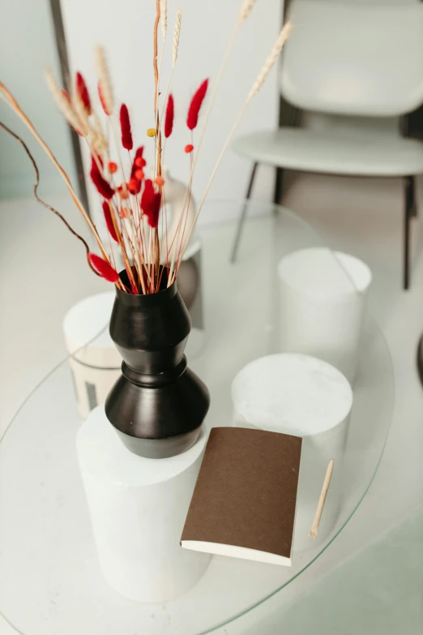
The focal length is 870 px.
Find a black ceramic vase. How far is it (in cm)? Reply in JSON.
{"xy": [154, 375], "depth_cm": 130.3}
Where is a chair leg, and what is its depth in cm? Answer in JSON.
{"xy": [407, 226], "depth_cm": 268.7}
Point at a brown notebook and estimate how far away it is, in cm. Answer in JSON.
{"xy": [245, 495], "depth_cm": 132.0}
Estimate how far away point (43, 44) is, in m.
2.975
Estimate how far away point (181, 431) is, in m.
1.341
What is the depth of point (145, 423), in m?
1.326
